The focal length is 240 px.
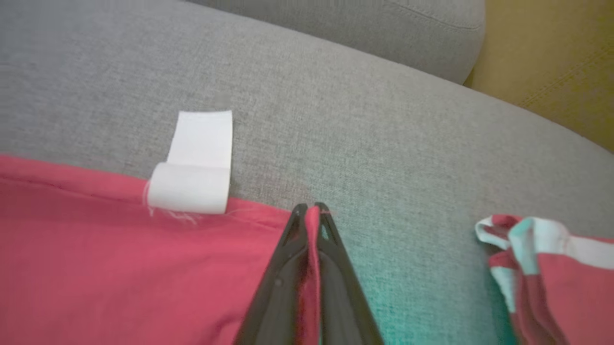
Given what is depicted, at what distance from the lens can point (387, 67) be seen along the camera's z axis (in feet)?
0.594

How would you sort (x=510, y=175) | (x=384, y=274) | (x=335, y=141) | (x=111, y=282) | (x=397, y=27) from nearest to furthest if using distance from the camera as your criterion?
(x=111, y=282), (x=384, y=274), (x=335, y=141), (x=510, y=175), (x=397, y=27)

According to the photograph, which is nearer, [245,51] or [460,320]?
[460,320]

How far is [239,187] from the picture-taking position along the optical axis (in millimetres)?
104

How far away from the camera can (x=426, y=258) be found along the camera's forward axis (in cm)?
11.1

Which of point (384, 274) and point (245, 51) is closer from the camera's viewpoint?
point (384, 274)

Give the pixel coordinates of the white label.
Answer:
(196,162)

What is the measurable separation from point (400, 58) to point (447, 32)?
2.46 inches

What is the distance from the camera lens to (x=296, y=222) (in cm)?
8.7

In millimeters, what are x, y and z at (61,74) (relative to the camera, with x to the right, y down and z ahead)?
(-121, -58, 109)

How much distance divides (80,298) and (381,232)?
0.380 ft

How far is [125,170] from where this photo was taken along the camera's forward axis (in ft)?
0.316

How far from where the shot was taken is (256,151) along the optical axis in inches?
4.48

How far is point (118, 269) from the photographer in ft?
0.258

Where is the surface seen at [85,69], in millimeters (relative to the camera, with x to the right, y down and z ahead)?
(-112, -62, 114)

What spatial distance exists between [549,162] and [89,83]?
30.1 cm

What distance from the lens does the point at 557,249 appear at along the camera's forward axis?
3.32 inches

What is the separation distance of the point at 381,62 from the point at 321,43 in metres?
0.050
